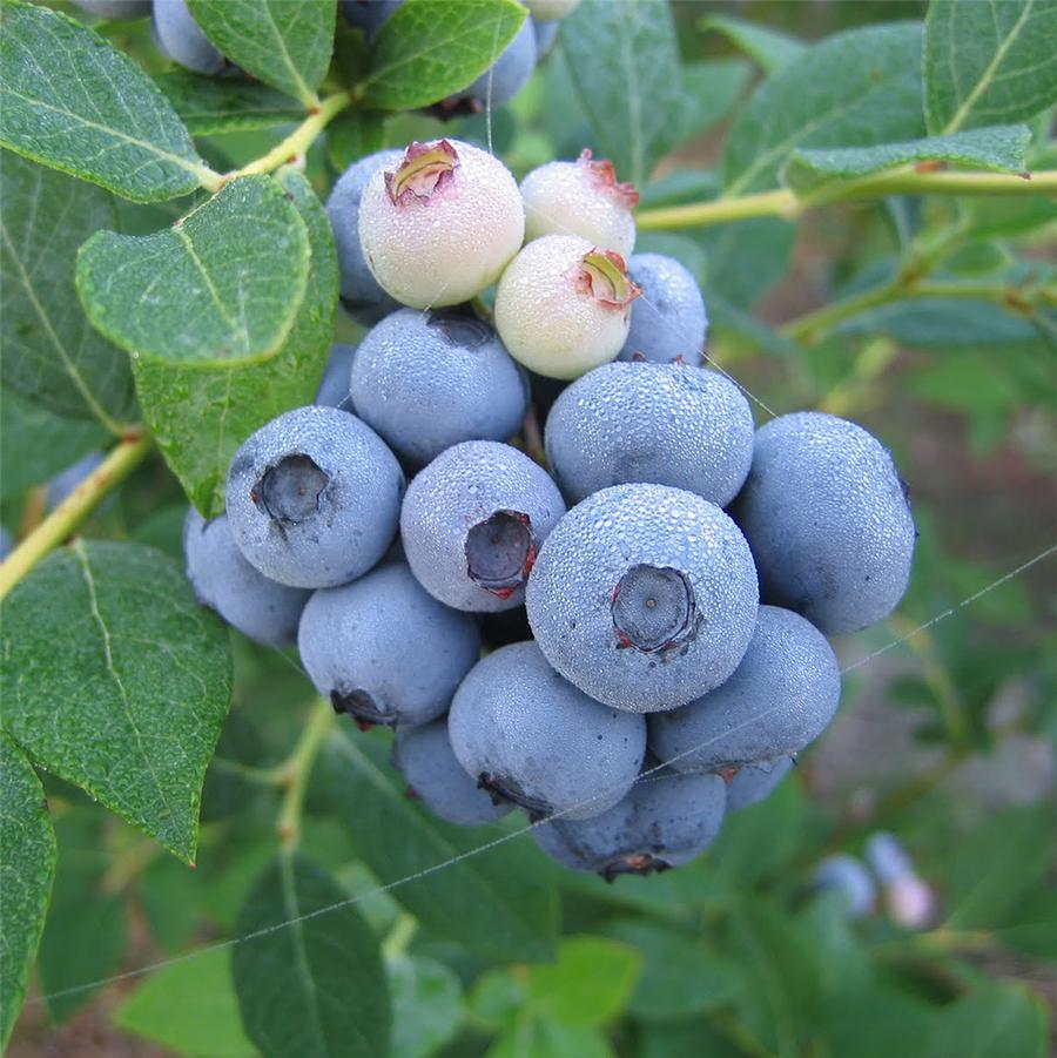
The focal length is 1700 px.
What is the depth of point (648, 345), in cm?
13.4
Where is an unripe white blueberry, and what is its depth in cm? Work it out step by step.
Location: (441, 223)
Edges: (384, 289), (497, 160)
Apparent size = √((497 − 384)² + (289 − 160)²) = 171 px
True size ≈ 1.3 cm
Distance from the camera = focal length × true size ÷ apparent size = 1700 × 1.3 ÷ 171 = 12.9 cm
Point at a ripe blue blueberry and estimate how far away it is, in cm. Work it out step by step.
Location: (643, 598)
Edges: (525, 600), (755, 593)
Apparent size = √((755 − 525)² + (600 − 593)²) = 230 px
True size ≈ 1.5 cm
Distance from the camera = focal length × true size ÷ apparent size = 1700 × 1.5 ÷ 230 = 11.1 cm
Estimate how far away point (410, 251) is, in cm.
12.6
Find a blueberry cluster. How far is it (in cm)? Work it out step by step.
Location: (556, 545)
Edges: (332, 193), (749, 803)
Apparent size = √((749 − 332)² + (803 − 193)²) = 739 px
True size ≈ 5.4 cm
Distance from the camera = focal length × true size ÷ apparent size = 1700 × 5.4 ÷ 739 = 12.4 cm
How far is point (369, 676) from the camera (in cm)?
12.5
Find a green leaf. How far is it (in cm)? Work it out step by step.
Location: (241, 388)
Edges: (177, 477), (332, 235)
Apparent size = √((332 − 177)² + (477 − 235)²) = 287 px
True size ≈ 2.2 cm
Distance from the camera = focal length × true size ÷ apparent size = 1700 × 2.2 ÷ 287 = 13.0 cm
